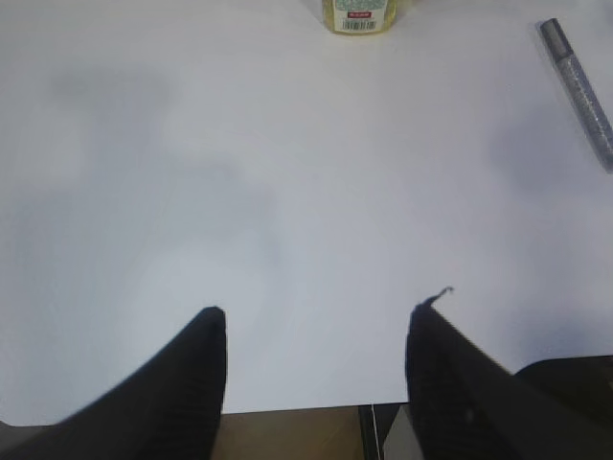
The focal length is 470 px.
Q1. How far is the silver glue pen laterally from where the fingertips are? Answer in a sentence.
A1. Measured sideways from the fingers, the position of the silver glue pen is 8.2 inches to the right.

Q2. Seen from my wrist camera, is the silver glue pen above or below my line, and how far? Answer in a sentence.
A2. Seen from the wrist camera, the silver glue pen sits off the gripper axis vertically, at 1.1 inches up.

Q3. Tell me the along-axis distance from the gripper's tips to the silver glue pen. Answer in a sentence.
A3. Only counting the approach direction, the silver glue pen is forward of the fingertip plane by 11.1 inches.

